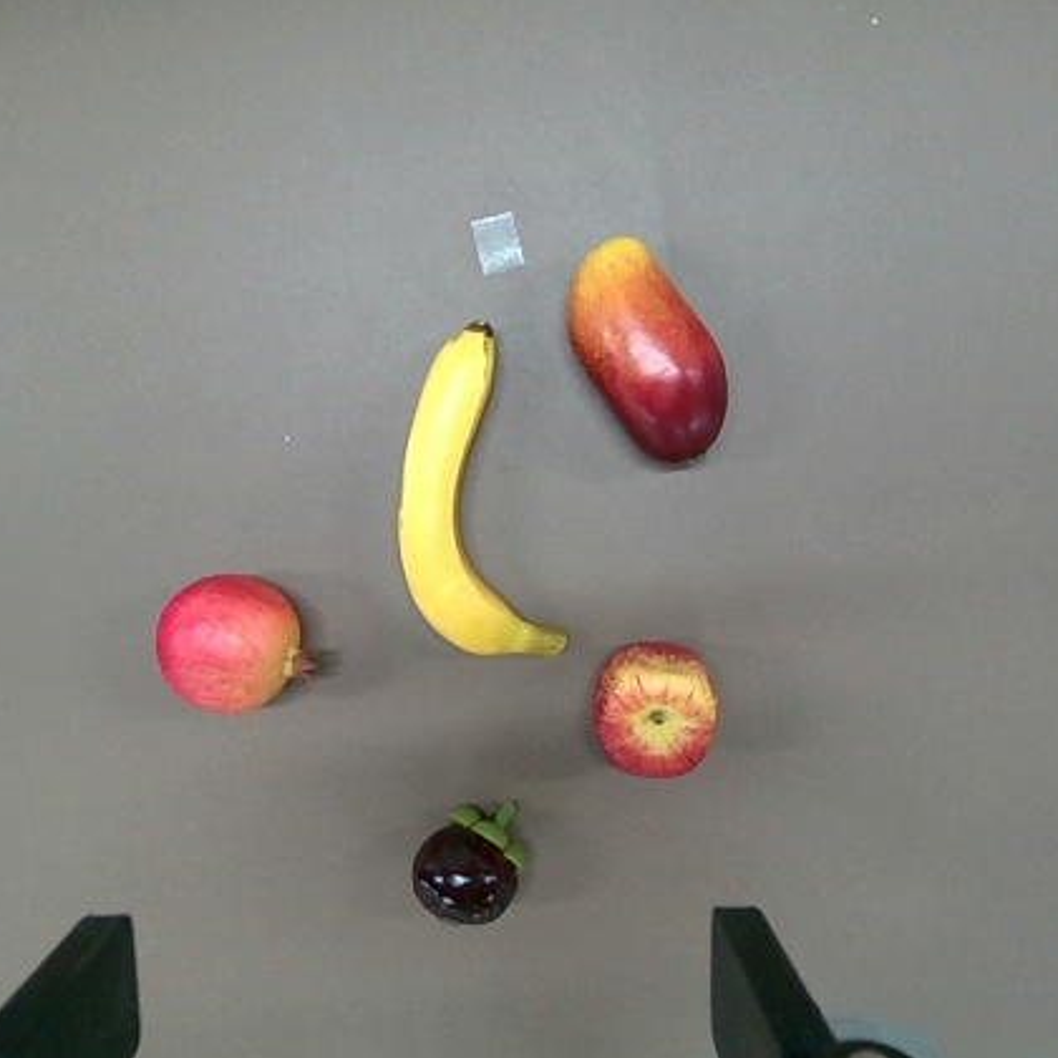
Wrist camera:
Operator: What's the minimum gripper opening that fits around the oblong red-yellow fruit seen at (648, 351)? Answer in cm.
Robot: 6.1 centimeters, roughly.
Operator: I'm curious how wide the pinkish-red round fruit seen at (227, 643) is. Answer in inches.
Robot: Around 3.1 inches across.
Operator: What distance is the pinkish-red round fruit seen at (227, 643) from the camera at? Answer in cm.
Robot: The camera is 51.7 centimeters from the pinkish-red round fruit seen at (227, 643).
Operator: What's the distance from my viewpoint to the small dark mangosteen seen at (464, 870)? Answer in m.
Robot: About 0.550 meters.
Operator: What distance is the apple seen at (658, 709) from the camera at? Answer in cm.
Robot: I'd estimate 51.3 centimeters.
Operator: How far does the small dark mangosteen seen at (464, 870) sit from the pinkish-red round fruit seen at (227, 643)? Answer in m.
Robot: That's roughly 0.183 meters.
